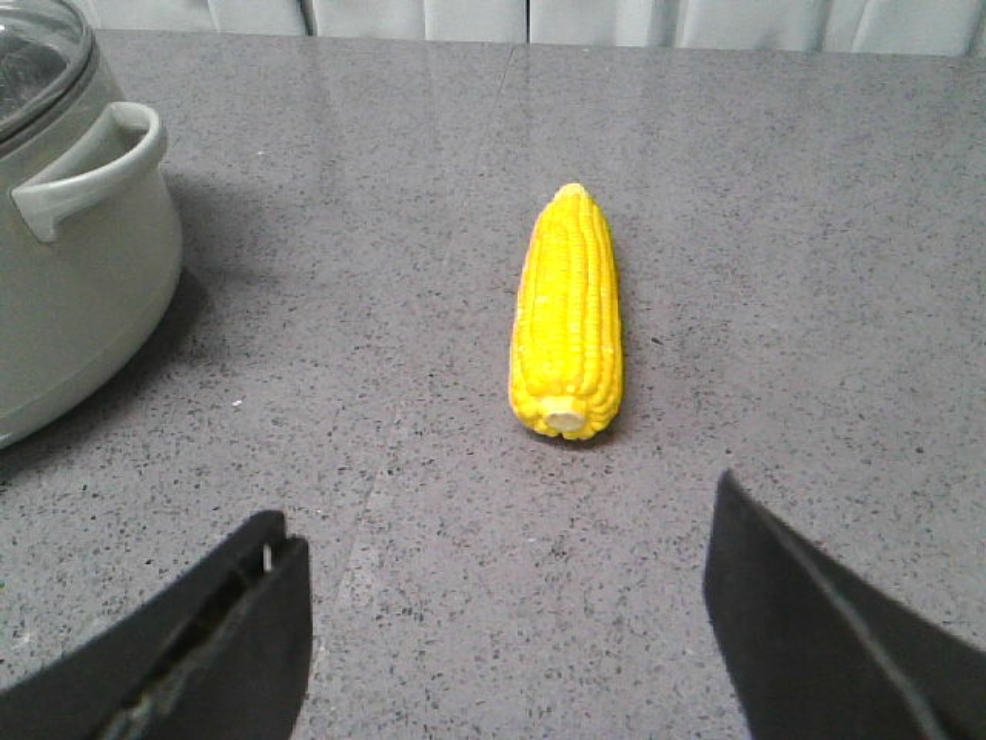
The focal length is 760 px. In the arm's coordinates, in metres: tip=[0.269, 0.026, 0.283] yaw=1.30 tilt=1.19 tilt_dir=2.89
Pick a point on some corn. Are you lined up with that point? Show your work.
Corn: at (566, 353)
Spot straight below the gripper: below the picture
Gap right in the picture ≈ 0.024 m
Gap up in the picture ≈ 0.179 m
Picture right, in the arm's axes = (cos(yaw), sin(yaw)) = (cos(1.30), sin(1.30)) = (0.267, 0.964)
Picture up, in the arm's axes = (-sin(yaw), cos(yaw)) = (-0.964, 0.267)
Move = gap right · picture right + gap up · picture up = 0.024 · (0.267, 0.964) + 0.179 · (-0.964, 0.267) = (-0.166, 0.071) m
New position = tip + move = (0.269, 0.026) + (-0.166, 0.071) = (0.103, 0.097) m
Distance to move = √((-0.166)² + 0.071²) = 0.181 m
Lined up (within 0.02 m)? 0.181 ≥ 0.02, so no
